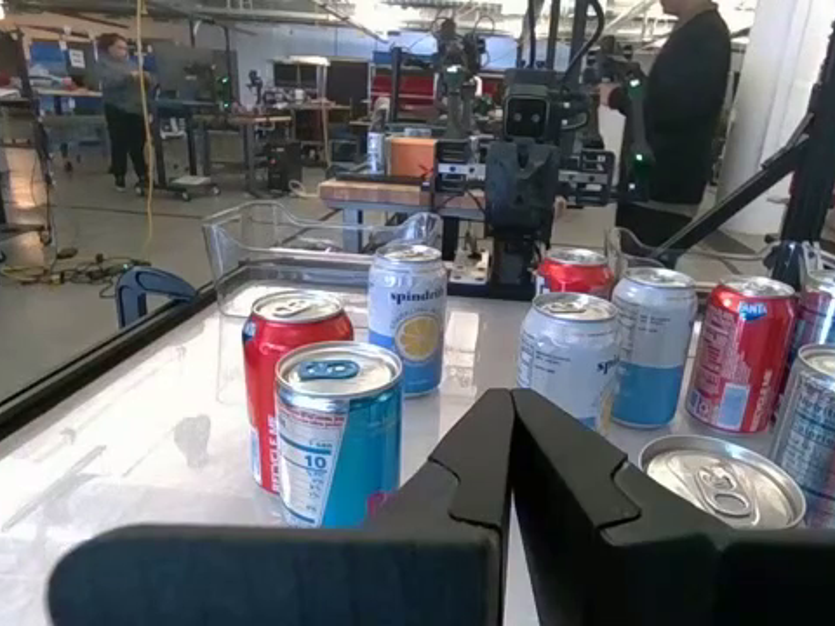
**Question:** In a mirrored copy of this image, which would be further right, the red soda can near 574,270 or the silver-blue can near 340,376?
(A) the red soda can
(B) the silver-blue can
**Answer:** B

**Question:** If a background remover erased everything farther away than the nearer of the silver-blue can near 340,376 and the red soda can near 574,270, would the silver-blue can near 340,376 survive?
(A) yes
(B) no
**Answer:** A

**Question:** If a gradient fades the image to black at its bottom edge, which of the red soda can near 574,270 or the silver-blue can near 340,376 would be dimmed more?
(A) the silver-blue can
(B) the red soda can
**Answer:** A

**Question:** If the two objects were slid sideways until they lined up along the camera's line of sight, which would be blocked from view, the silver-blue can near 340,376 or the red soda can near 574,270?
(A) the silver-blue can
(B) the red soda can
**Answer:** B

**Question:** If we keep only the pixel columns to the right of the red soda can near 574,270's center, is the silver-blue can near 340,376's center kept?
(A) yes
(B) no
**Answer:** B

